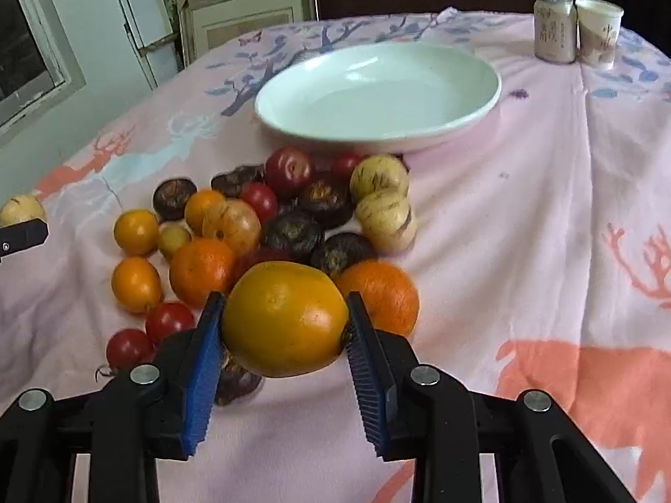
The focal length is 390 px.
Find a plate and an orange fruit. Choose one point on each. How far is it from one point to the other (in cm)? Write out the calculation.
Plate: at (378, 96), depth ≈ 40.7 cm
Orange fruit: at (285, 317), depth ≈ 10.1 cm
Difference in the image plane ≈ 18.3 cm
Depth difference = 40.7 - 10.1 = 30.6 cm
Straight-line distance = √(difference in the image plane² + depth difference²) = √(18.3² + 30.6²) = 35.7 cm
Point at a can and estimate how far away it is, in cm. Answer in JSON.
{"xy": [555, 27], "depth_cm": 37.2}
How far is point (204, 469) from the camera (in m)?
0.148
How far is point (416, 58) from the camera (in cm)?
43.9
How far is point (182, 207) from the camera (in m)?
0.323
